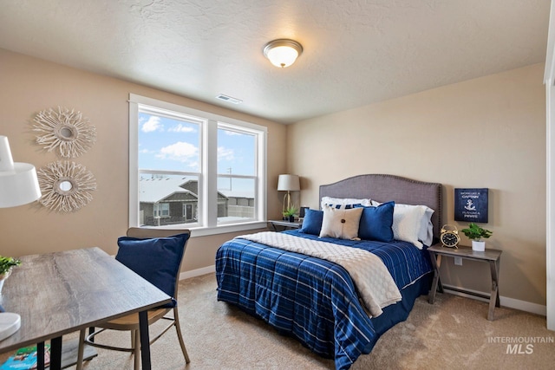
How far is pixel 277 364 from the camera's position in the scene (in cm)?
188

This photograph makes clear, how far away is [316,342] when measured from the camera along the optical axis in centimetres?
194

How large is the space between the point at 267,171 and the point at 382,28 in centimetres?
298

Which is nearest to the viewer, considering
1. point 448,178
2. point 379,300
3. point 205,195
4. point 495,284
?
point 379,300

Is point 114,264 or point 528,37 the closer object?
point 114,264

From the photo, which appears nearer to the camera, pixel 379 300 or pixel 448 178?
pixel 379 300

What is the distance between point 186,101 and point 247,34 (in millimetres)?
1795

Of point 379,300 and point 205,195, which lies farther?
point 205,195

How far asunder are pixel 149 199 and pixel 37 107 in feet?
4.70

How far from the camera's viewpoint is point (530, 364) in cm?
188

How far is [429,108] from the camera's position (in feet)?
11.0

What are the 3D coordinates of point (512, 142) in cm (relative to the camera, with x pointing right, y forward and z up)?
(242, 280, 44)

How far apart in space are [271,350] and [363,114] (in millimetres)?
3237

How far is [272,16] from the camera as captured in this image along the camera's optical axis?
6.39 ft

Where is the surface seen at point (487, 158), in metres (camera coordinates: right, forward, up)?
(2.27, 2.94, 0.29)

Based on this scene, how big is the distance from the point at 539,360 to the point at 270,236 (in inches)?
89.1

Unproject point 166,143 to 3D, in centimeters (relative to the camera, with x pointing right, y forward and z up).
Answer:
(-148, 363, 55)

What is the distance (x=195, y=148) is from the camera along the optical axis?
12.8 feet

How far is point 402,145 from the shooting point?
3.58 m

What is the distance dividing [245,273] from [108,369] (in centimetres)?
118

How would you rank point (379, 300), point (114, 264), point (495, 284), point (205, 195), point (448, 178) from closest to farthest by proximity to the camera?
point (114, 264)
point (379, 300)
point (495, 284)
point (448, 178)
point (205, 195)

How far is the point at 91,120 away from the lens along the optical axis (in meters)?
2.89

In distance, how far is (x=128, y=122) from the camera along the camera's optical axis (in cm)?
317
